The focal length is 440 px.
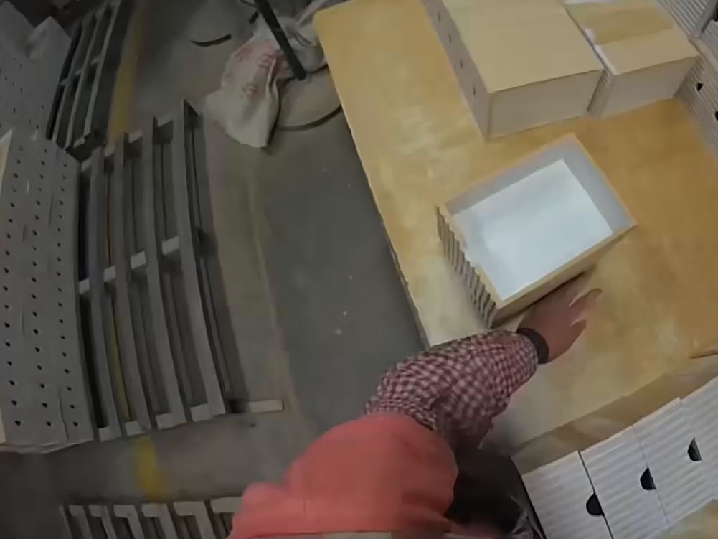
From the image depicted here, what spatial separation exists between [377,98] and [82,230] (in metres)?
1.404

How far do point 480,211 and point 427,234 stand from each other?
161 mm

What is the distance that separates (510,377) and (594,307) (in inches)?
8.02

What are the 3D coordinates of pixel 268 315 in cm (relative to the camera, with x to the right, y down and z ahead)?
(-29.2, 14.9, 140.0)

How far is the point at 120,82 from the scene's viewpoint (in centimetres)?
173.3

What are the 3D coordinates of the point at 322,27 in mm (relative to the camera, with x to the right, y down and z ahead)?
(-89, -486, 800)

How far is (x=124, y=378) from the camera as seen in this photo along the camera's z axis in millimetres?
1382

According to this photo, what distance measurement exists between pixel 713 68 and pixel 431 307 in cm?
61.9

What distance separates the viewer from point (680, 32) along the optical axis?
1.704ft

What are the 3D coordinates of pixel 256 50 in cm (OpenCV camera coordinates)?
(-40.2, -78.6, 145.3)

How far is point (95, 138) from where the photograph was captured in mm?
1681

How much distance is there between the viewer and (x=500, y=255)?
0.520m

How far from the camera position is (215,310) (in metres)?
1.458

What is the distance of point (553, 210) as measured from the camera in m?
0.526

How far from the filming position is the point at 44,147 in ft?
4.623

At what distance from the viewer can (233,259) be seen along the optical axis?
1.497m

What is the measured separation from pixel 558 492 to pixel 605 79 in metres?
0.583

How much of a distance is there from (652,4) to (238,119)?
1.364 m
